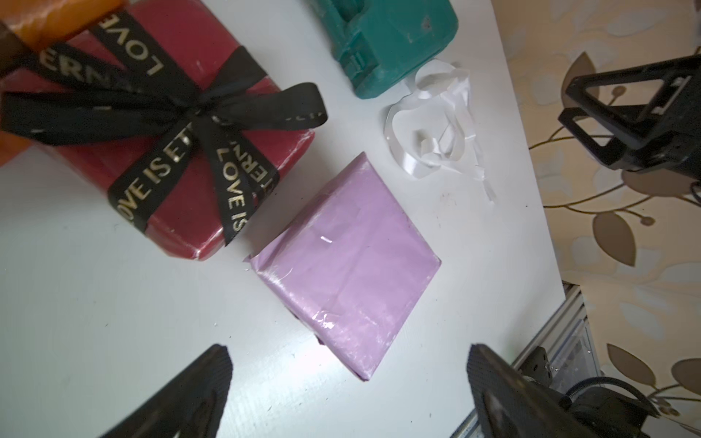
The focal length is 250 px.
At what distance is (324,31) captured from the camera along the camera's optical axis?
0.302m

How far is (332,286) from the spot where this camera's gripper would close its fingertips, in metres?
0.106

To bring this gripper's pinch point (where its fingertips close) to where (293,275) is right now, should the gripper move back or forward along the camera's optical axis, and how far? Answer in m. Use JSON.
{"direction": "forward", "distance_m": 0.091}

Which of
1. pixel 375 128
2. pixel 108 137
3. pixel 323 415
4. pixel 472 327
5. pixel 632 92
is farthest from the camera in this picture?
pixel 632 92

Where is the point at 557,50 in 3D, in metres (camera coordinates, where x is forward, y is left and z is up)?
(0.491, -0.419, 0.319)

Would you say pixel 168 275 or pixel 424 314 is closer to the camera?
pixel 168 275

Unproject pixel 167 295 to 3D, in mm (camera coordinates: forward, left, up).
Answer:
(210, 157, -62)

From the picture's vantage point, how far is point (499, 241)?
17.32 inches

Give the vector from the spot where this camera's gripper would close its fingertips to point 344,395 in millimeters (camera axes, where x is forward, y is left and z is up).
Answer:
(184, 5, -139)

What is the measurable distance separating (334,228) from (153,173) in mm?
125

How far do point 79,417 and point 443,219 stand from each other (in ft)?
1.379

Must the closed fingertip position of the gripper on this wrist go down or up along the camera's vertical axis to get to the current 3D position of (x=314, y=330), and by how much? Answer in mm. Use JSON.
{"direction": "down", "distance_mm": 33}

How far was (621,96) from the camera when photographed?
0.441 m

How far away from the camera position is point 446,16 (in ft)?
1.087

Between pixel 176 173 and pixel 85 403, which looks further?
pixel 85 403

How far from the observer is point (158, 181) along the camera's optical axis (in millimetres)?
148

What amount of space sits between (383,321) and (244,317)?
134 millimetres

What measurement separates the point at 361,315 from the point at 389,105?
0.268 m

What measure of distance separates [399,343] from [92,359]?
0.300m

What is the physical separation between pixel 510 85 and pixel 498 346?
18.60 inches

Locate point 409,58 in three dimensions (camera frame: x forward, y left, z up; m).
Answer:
(0.294, -0.072, 0.180)

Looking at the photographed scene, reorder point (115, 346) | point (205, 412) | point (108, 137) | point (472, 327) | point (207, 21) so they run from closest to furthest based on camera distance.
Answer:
point (205, 412) < point (108, 137) < point (207, 21) < point (115, 346) < point (472, 327)

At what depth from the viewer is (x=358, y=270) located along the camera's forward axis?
213mm

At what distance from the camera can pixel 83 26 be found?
0.144 m

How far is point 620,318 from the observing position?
53.2cm

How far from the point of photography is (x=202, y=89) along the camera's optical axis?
16.6 centimetres

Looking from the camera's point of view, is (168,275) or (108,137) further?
(168,275)
